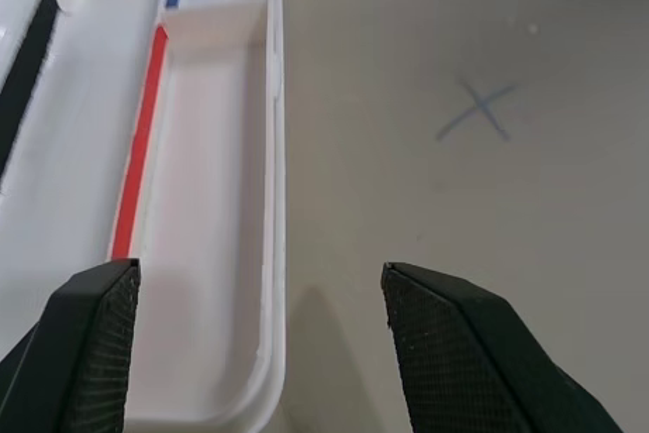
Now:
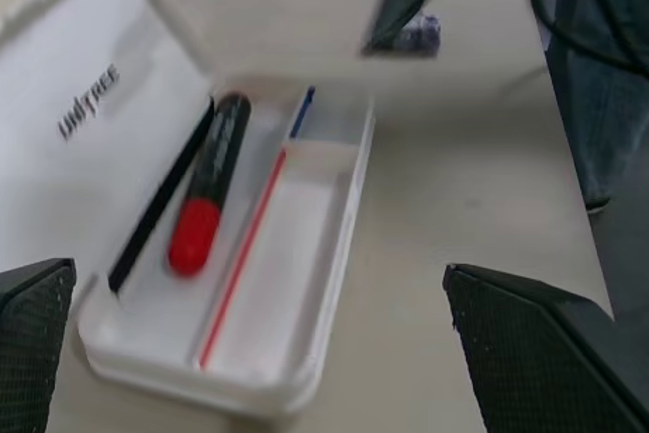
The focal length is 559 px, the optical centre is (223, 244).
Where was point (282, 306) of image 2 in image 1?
[206, 263]
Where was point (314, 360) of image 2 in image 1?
[272, 346]
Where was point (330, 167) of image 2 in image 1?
[232, 34]
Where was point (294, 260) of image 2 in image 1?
[210, 185]
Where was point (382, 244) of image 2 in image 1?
[331, 128]
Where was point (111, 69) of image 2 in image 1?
out of view
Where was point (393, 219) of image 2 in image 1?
[338, 88]
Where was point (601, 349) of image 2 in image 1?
on the gripper
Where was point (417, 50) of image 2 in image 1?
out of view
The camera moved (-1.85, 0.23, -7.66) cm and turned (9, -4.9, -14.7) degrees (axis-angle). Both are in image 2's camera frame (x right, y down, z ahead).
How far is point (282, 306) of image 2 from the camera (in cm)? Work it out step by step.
In image 1: (206, 263)
Lens distortion: small
With the camera's turn undone = (206, 263) rotated by (-9, 4.9, 14.7) degrees = (238, 352)
Disparity in y = 352 - 306 = 46 px
Pixels from centre = 352 - 244 = 108 px
Depth = (focal length * move down - pixels from centre * move ahead) / disparity = (559 * 0.23 - 108 * (-7.66)) / 46 = (128.57 - (-827.28)) / 46 = 955.85 / 46 = 20.8 cm
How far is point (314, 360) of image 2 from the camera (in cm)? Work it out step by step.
In image 1: (272, 346)
Lens distortion: small
With the camera's turn undone = (272, 346) rotated by (-9, 4.9, 14.7) degrees = (283, 457)
Disparity in y = 457 - 360 = 97 px
Pixels from centre = 457 - 244 = 213 px
Depth = (focal length * move down - pixels from centre * move ahead) / disparity = (559 * 0.23 - 213 * (-7.66)) / 97 = (128.57 - (-1631.58)) / 97 = 1760.15 / 97 = 18.1 cm
